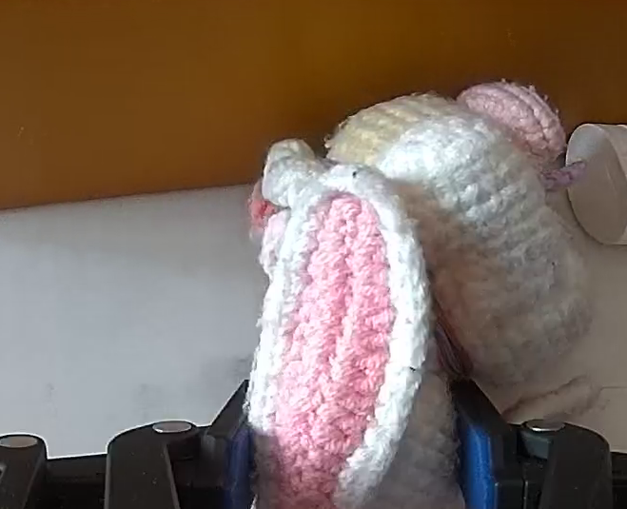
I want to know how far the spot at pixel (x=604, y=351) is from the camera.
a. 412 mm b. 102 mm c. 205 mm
c
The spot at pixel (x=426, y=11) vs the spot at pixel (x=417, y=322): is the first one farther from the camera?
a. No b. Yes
b
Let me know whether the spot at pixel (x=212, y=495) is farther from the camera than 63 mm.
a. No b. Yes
b
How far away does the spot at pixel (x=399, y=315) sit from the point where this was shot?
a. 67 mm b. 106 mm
b
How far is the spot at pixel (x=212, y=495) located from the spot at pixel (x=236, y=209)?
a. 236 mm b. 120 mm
b
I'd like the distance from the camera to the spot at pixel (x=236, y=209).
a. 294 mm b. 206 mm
b
